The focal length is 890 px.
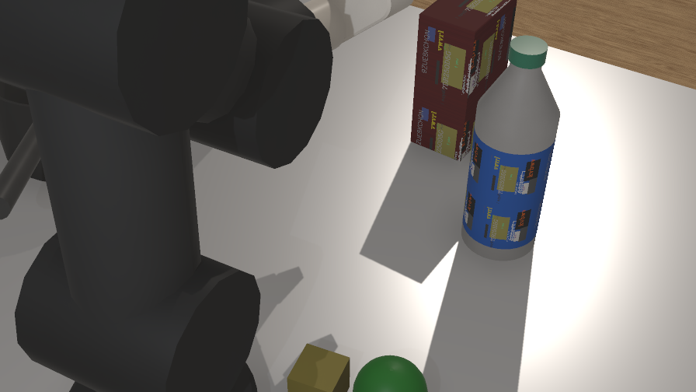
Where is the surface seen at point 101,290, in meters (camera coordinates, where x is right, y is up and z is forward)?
(-0.146, -0.056, 0.523)

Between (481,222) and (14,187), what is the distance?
0.40m

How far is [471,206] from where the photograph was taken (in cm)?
80.2

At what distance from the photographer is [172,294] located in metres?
0.54

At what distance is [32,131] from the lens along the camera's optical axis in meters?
0.79

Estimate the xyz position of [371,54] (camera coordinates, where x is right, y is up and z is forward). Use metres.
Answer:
(0.029, 0.174, 1.089)

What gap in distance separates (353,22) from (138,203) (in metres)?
0.30

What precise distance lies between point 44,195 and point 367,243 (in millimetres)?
328

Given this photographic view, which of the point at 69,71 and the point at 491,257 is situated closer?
the point at 69,71

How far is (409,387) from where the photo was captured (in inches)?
25.42

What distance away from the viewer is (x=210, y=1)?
441 mm

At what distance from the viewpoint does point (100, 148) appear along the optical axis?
45.9 centimetres

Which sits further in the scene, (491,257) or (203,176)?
(203,176)

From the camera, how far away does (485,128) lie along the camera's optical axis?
74.0 centimetres

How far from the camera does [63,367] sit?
57.0 cm

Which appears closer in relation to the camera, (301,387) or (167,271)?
(167,271)

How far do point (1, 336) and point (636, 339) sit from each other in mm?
535
